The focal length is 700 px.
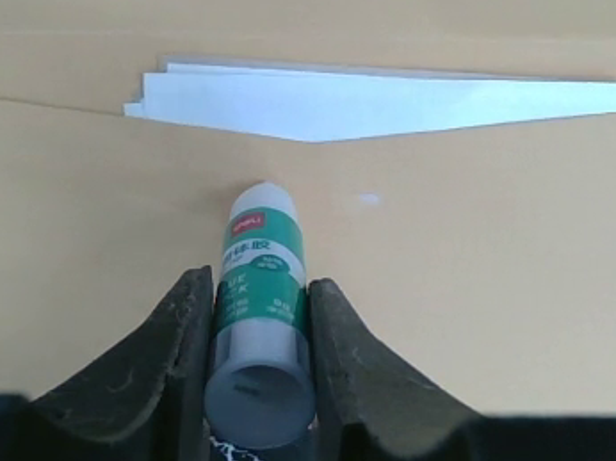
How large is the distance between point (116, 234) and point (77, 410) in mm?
118

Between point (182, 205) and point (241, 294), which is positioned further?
point (182, 205)

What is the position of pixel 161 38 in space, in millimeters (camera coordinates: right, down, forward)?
(-40, -52, 183)

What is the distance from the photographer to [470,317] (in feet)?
0.653

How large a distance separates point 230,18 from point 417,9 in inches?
1.98

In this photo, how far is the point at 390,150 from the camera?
0.191 m

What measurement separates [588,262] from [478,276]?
0.103ft

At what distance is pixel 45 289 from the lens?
0.627ft

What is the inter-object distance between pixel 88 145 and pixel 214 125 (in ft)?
0.115

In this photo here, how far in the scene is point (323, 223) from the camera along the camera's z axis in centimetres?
19.2

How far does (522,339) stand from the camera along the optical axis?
0.201 meters

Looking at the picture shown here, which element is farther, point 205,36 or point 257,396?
point 205,36

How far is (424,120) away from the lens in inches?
7.47

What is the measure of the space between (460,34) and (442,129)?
2.6cm

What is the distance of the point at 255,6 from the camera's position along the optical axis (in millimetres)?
183

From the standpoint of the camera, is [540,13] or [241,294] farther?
[540,13]

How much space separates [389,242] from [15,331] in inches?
4.24

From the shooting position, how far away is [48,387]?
7.69 inches

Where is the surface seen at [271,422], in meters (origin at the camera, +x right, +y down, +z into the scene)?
(-0.006, 0.032, 0.118)

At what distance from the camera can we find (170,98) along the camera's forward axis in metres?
0.185

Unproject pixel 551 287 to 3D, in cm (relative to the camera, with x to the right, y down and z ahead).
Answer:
(6.8, 1.6, 19.9)
